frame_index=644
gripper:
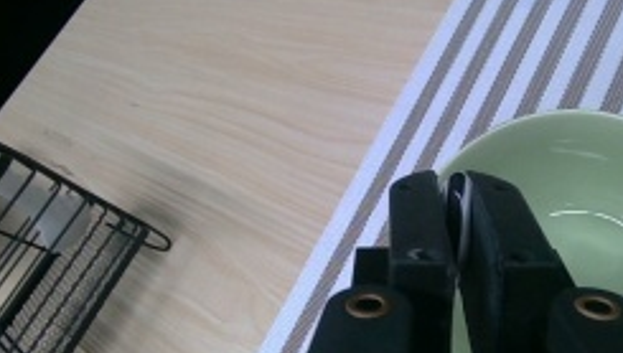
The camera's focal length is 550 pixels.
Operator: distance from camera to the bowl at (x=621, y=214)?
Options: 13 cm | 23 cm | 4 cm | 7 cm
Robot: 23 cm
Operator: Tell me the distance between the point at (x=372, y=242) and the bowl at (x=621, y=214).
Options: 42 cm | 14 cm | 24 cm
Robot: 14 cm
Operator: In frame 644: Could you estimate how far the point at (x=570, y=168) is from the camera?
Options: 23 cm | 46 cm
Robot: 23 cm
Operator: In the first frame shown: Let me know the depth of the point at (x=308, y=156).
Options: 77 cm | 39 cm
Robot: 39 cm
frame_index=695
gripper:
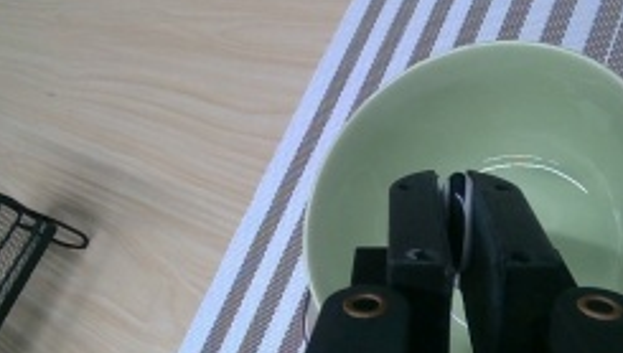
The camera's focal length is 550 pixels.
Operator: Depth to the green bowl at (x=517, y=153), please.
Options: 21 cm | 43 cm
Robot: 21 cm
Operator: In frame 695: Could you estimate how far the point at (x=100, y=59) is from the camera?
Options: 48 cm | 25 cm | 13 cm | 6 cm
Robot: 48 cm
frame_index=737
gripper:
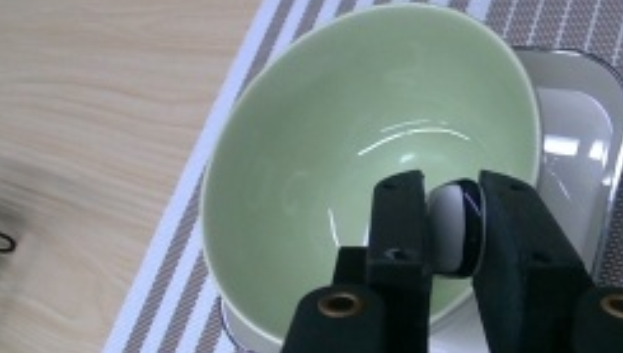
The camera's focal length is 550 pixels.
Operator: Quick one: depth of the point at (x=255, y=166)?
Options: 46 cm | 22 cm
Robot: 22 cm
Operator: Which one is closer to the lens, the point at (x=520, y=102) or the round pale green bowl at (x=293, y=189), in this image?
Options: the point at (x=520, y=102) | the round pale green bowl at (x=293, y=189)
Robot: the point at (x=520, y=102)
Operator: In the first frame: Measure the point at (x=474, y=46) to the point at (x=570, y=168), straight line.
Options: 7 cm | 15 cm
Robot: 15 cm
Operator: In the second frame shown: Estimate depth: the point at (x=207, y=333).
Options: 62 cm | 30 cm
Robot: 30 cm
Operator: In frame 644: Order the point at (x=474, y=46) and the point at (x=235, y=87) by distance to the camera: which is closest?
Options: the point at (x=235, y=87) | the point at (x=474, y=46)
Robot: the point at (x=474, y=46)
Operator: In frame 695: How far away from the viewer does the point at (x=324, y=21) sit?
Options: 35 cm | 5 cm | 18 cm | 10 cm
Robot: 35 cm
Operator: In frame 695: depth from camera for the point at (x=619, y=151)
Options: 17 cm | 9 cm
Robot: 17 cm
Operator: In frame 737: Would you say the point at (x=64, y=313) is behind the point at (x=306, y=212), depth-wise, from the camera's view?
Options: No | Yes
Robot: Yes
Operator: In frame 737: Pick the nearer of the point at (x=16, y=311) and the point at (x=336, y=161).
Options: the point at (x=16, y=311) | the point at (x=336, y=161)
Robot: the point at (x=336, y=161)
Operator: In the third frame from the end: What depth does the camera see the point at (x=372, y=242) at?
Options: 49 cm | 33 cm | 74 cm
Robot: 33 cm
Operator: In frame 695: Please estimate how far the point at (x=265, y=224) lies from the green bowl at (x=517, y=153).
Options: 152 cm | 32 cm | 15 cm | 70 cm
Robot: 15 cm
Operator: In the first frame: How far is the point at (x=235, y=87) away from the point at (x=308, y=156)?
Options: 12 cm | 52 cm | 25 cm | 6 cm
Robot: 12 cm
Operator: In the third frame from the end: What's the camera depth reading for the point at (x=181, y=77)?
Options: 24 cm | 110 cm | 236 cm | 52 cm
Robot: 52 cm
